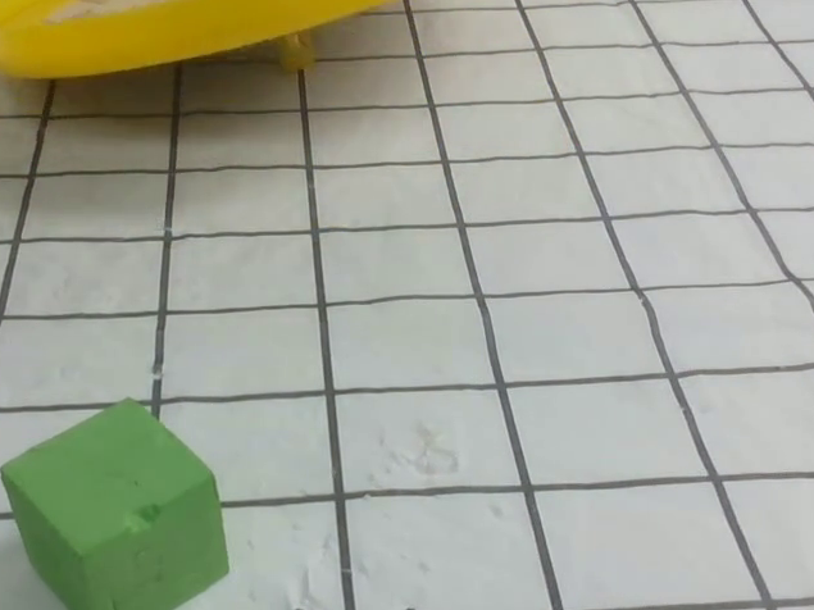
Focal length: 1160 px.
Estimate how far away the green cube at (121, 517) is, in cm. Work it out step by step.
Physical span ≈ 4.6 cm
Edge pixels: (64, 430), (178, 605)
Span in pixels = √((178 − 64)² + (605 − 430)²) = 209 px
Depth = focal length × physical span / span in pixels = 1160 × 4.6 / 209 = 25.5 cm
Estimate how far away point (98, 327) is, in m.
0.340
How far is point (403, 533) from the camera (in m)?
0.280
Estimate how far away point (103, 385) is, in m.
0.321
